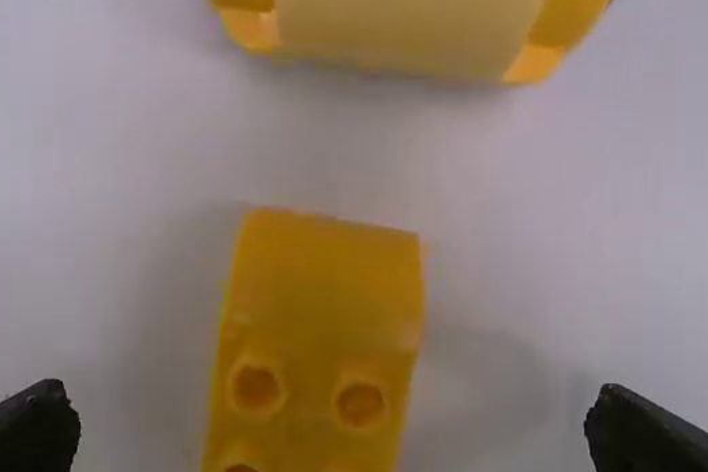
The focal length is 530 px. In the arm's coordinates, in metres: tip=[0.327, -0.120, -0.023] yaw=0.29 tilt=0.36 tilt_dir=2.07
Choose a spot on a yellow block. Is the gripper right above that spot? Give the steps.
Yellow block: pixel (313, 323)
Where the gripper would land: (329, 412)
Offset right in the picture ≈ -0.002 m
Offset up in the picture ≈ 0.019 m
Picture right, in the arm's axes = (cos(yaw), sin(yaw)) = (cos(0.29), sin(0.29)) = (0.958, 0.286)
Picture up, in the arm's axes = (-sin(yaw), cos(yaw)) = (-0.286, 0.958)
Move = offset right · picture right + offset up · picture up = -0.002 · (0.958, 0.286) + 0.019 · (-0.286, 0.958) = (-0.007, 0.018) m
Target = tip + move = (0.327, -0.120) + (-0.007, 0.018) = (0.320, -0.102) m
Length of the move = √((-0.007)² + 0.018²) = 0.019 m
Lined up (within 0.02 m)? 0.019 < 0.02, so yes
